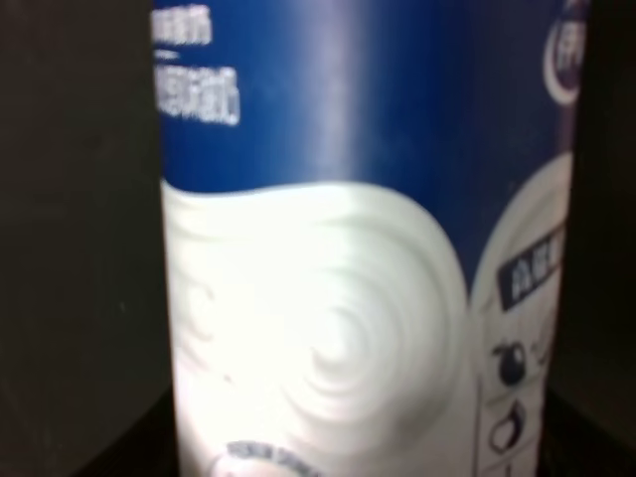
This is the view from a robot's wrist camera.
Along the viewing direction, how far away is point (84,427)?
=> 18.6 cm.
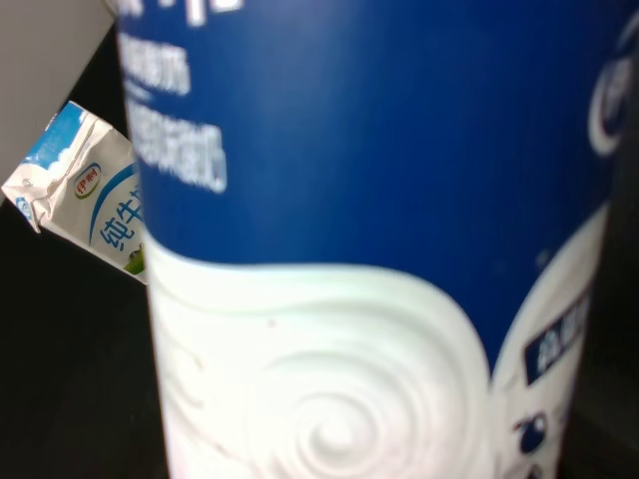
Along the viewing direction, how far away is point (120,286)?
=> 42.6 cm.
